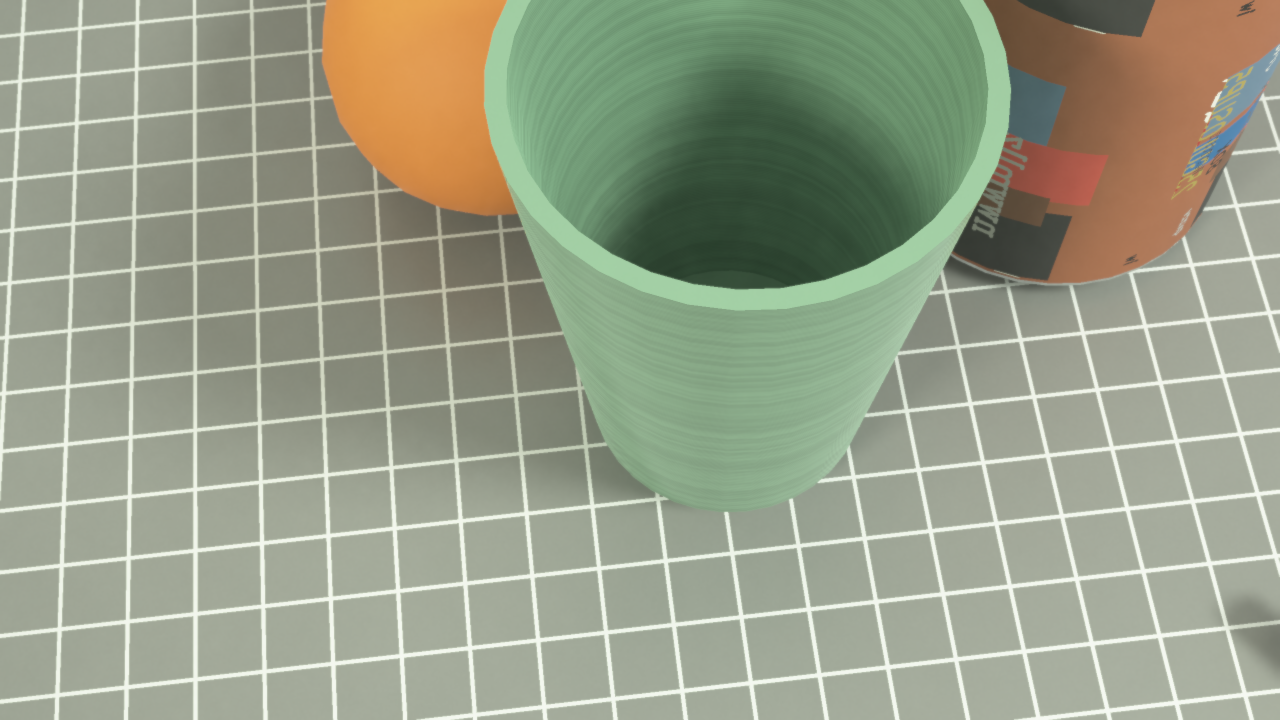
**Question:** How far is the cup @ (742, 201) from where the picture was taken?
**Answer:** The cup @ (742, 201) is at a depth of 0.314 metres.

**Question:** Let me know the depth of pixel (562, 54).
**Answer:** Pixel (562, 54) lies at roughly 0.262 metres from the camera.

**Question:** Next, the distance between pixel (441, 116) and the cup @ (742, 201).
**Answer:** Straight-line distance, pixel (441, 116) to the cup @ (742, 201): 0.055 metres.

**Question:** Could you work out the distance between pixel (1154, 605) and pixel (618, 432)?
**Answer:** A straight line from pixel (1154, 605) to pixel (618, 432) would be 0.097 metres long.

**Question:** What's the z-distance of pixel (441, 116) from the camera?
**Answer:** In this image, the depth of pixel (441, 116) is roughly 0.300 metres.

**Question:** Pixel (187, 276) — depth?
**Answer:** The camera sees pixel (187, 276) at a depth of 0.337 metres.

